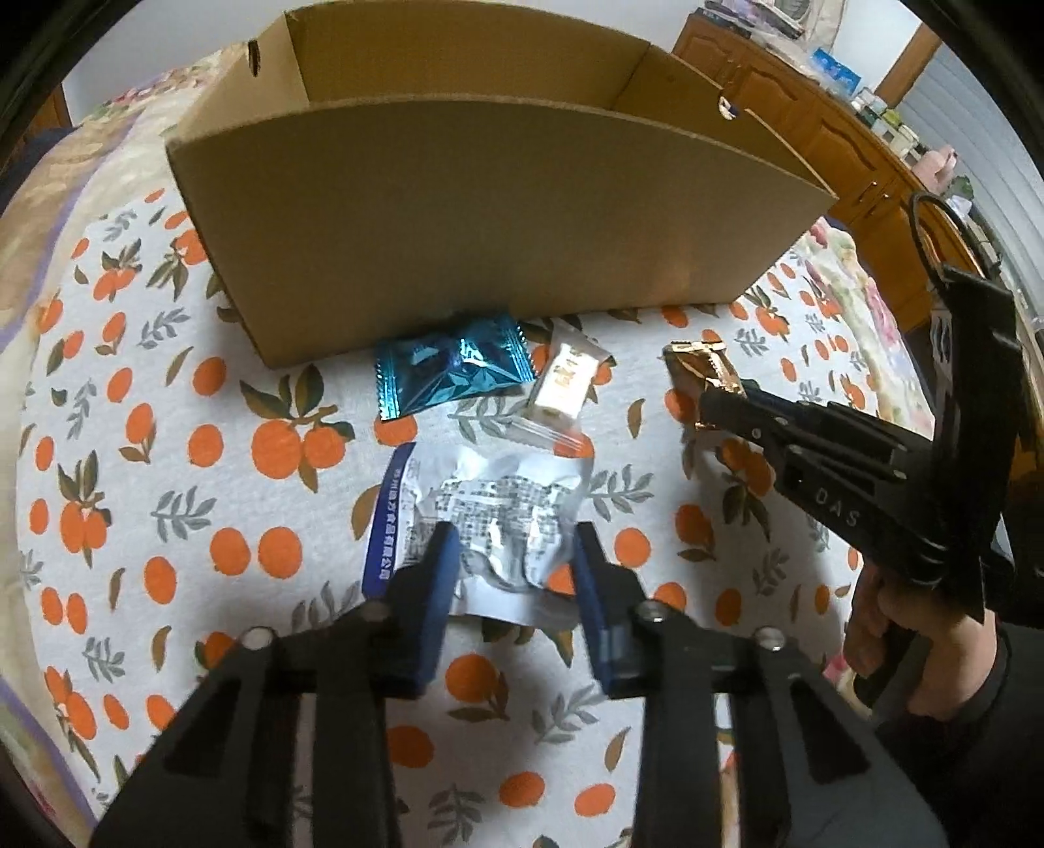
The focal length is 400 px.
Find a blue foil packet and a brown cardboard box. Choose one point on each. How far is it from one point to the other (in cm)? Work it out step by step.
Blue foil packet: at (432, 369), depth ≈ 17.2 cm
Brown cardboard box: at (408, 166), depth ≈ 9.1 cm
Gap across the image ≈ 4.7 cm
Depth gap = 17.2 - 9.1 = 8.1 cm
Straight-line distance = √(gap across the image² + depth gap²) = √(4.7² + 8.1²) = 9.4 cm
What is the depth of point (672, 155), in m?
0.109
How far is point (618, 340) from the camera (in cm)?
21.8
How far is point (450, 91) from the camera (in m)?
0.235
